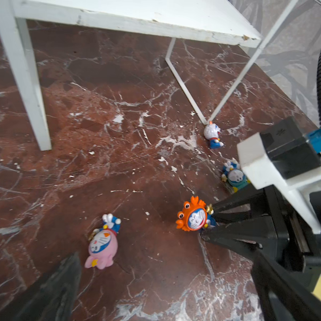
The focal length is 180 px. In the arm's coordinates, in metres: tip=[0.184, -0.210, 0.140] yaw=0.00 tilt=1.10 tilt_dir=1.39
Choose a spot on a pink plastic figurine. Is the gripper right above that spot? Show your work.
Pink plastic figurine: pixel (102, 246)
Spot straight below the gripper: (124, 279)
Gap right in the picture ≈ -0.030 m
Gap up in the picture ≈ 0.025 m
Picture right, in the arm's axes = (cos(yaw), sin(yaw)) = (cos(0.00), sin(0.00)) = (1.000, 0.000)
Picture up, in the arm's axes = (-sin(yaw), cos(yaw)) = (0.000, 1.000)
Move = gap right × picture right + gap up × picture up = -0.030 × (1.000, 0.000) + 0.025 × (0.000, 1.000) = (-0.030, 0.025) m
New position = tip + move = (0.184, -0.210) + (-0.030, 0.025) = (0.154, -0.185) m
Length of the move = √((-0.030)² + 0.025²) = 0.039 m
Lined up (within 0.02 m)? 0.039 ≥ 0.02, so no
